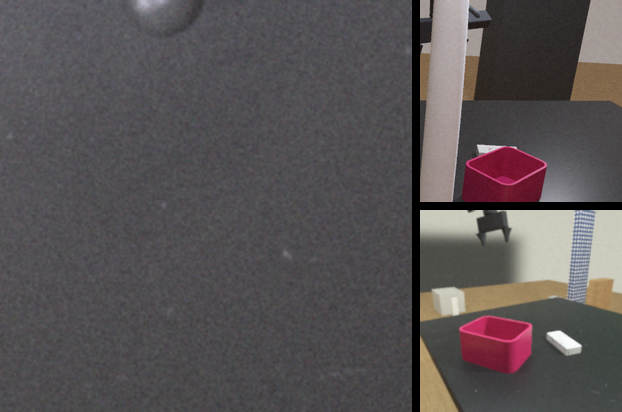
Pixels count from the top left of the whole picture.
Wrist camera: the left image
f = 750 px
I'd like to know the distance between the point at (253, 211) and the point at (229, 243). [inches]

1.2 in

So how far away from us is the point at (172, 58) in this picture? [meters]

0.431 m

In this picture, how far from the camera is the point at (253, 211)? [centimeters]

48.5 cm

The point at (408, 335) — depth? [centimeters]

53.9 cm

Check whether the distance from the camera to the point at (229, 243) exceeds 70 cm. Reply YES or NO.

NO

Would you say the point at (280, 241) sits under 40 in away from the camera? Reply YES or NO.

YES

